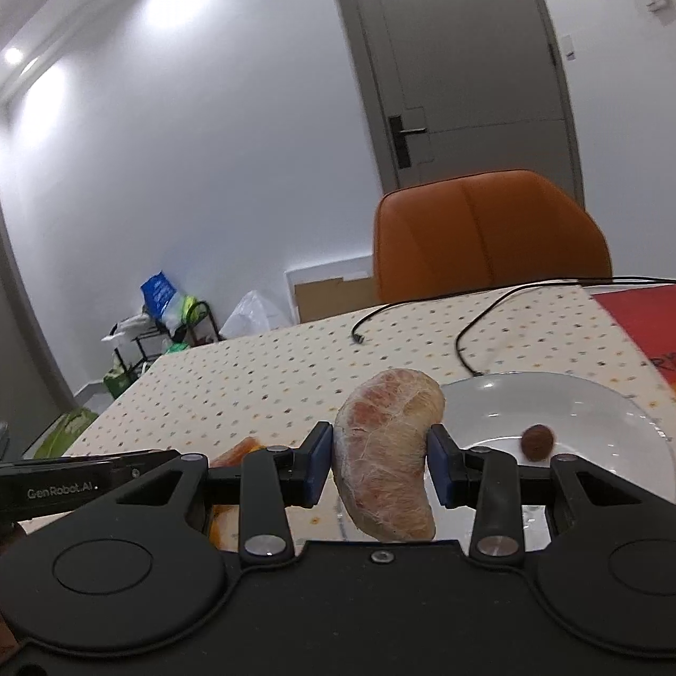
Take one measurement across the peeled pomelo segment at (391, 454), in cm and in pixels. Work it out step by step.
True size ≈ 2.8 cm
Edges: (332, 450), (424, 457)
Apparent size = √((424 − 332)² + (457 − 450)²) = 92 px
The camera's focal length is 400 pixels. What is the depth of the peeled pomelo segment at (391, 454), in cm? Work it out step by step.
Depth = focal length × true size / apparent size = 400 × 2.8 / 92 = 12.2 cm
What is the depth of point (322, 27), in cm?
131.0
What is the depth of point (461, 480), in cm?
9.4
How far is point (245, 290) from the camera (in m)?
1.86
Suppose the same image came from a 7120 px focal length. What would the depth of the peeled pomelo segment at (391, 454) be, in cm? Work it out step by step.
Depth = focal length × true size / apparent size = 7120 × 2.8 / 92 = 216.7 cm
